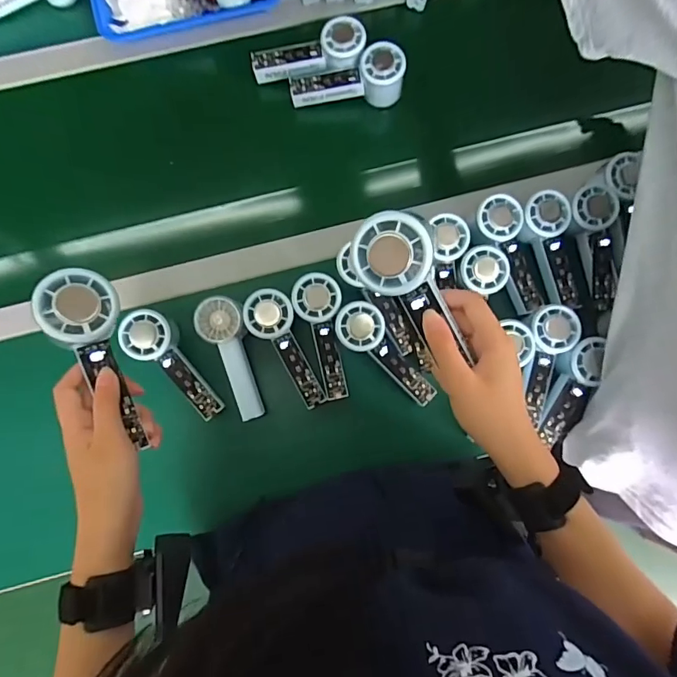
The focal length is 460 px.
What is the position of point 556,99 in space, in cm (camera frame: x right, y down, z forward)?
(35.2, -38.5, 74.5)

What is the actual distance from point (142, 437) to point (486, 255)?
419mm

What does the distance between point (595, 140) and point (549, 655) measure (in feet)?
2.681

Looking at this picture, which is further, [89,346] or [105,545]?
[89,346]

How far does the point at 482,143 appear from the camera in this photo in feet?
2.717

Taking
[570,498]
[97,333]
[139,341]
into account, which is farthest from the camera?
[139,341]

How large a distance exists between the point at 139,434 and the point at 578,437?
0.491 meters

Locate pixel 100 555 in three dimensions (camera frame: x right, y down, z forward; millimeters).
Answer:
(-168, 153, 325)

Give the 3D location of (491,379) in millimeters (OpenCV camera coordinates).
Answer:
(109, 29, 328)

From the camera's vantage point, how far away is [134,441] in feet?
1.204

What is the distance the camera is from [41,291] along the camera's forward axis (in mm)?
343

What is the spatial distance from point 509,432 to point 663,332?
228 millimetres

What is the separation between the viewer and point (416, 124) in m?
0.822

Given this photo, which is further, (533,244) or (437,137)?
(437,137)

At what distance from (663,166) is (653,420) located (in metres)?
0.240

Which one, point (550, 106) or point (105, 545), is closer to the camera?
point (105, 545)

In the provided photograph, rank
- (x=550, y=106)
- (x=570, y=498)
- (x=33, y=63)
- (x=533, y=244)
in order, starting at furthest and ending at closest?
(x=550, y=106) > (x=33, y=63) > (x=533, y=244) > (x=570, y=498)

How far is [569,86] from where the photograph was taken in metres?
0.727

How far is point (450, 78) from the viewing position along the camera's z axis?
0.774m

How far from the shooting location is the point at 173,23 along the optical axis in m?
0.623

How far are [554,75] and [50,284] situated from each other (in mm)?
771

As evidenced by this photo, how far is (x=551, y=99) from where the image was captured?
0.749 m

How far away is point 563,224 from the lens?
560 mm
